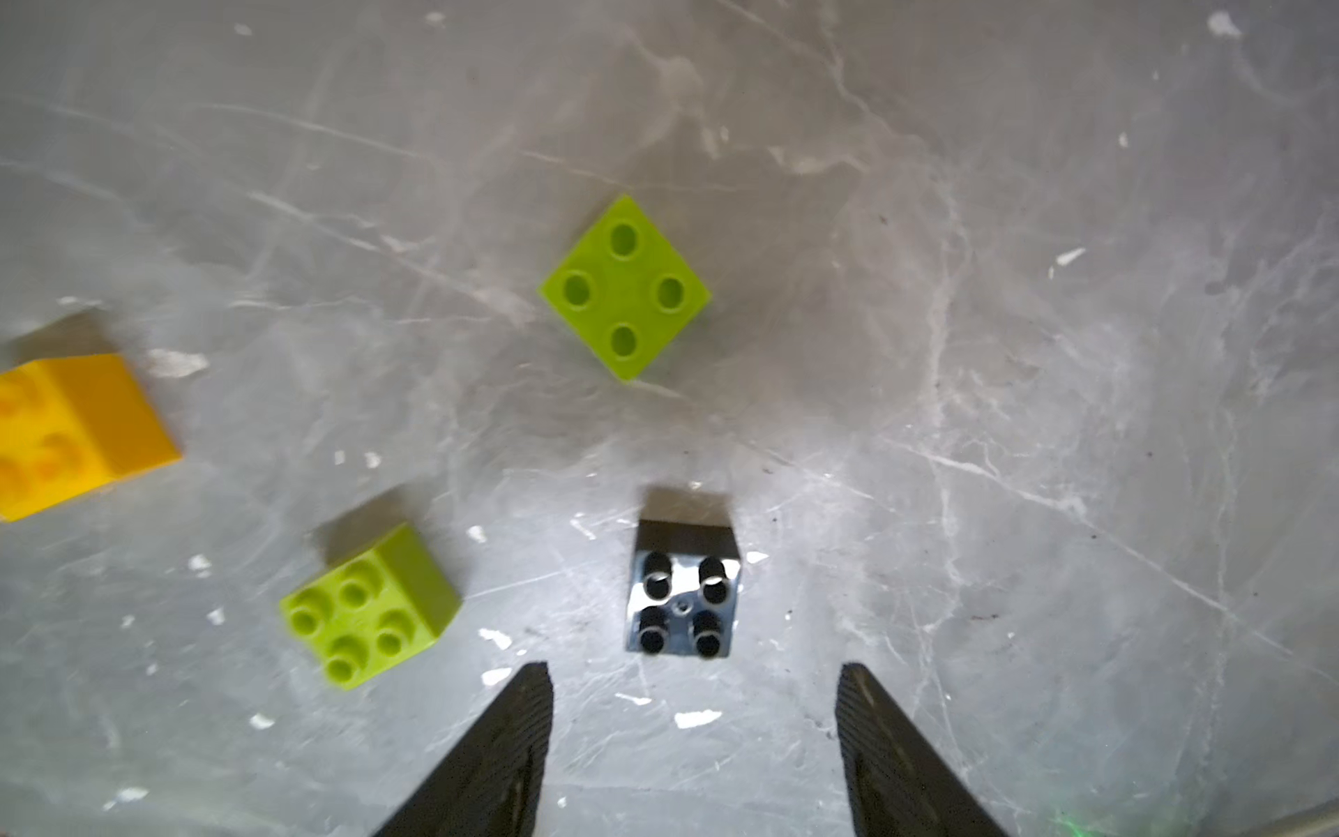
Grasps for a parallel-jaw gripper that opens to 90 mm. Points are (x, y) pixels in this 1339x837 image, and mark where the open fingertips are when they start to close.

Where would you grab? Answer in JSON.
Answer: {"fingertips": [[563, 365], [697, 220]]}

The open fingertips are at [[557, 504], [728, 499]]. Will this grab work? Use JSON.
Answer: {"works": false, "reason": "slips"}

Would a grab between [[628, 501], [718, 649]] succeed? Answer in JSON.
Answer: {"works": true}

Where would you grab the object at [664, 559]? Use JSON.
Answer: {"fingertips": [[596, 571], [760, 580]]}

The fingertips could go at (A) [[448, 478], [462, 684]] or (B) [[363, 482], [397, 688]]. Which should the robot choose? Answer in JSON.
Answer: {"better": "B", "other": "slips"}

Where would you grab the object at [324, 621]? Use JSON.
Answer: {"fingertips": [[328, 521], [439, 661]]}

